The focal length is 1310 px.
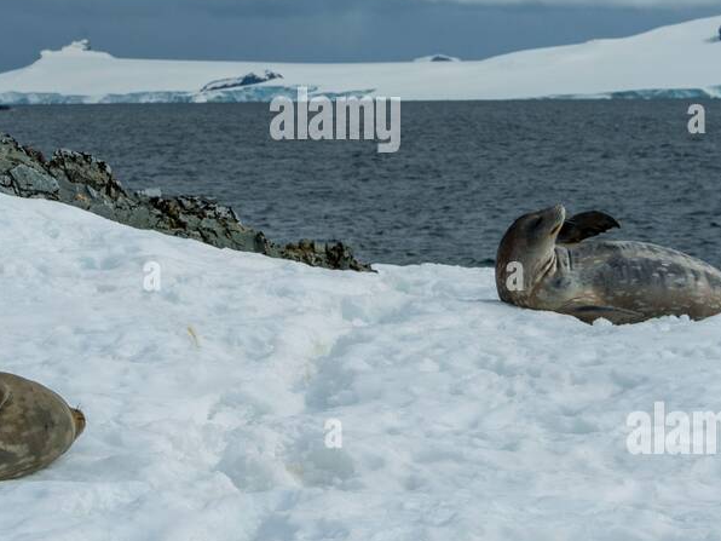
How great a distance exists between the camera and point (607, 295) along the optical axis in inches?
600

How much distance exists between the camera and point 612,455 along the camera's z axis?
10363 millimetres

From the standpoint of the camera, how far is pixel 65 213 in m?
17.4

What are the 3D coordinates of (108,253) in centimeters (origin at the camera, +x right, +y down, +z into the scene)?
(-306, -21, 1587)

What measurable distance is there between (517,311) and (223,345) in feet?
12.4

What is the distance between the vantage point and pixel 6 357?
1208 cm

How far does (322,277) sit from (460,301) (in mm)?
1761

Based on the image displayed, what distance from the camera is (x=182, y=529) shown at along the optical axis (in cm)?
849

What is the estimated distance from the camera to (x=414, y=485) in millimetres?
9644

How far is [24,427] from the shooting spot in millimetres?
9890

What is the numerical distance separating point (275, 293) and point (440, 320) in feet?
6.58

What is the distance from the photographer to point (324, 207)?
5799 cm

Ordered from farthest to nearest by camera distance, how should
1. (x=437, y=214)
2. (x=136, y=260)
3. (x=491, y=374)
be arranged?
(x=437, y=214)
(x=136, y=260)
(x=491, y=374)

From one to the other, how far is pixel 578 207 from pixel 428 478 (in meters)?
52.9

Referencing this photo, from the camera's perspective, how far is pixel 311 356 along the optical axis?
1325 cm

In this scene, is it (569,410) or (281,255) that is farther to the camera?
(281,255)

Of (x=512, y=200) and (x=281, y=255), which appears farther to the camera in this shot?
(x=512, y=200)

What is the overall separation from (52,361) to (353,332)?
347cm

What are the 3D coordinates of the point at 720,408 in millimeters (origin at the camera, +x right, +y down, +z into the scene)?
(3023, 1152, 11194)

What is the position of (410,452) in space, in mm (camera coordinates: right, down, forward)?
(390, 1410, 10370)

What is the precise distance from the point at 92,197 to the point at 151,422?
12026mm

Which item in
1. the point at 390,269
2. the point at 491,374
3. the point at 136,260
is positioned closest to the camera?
the point at 491,374

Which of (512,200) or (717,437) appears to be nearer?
(717,437)
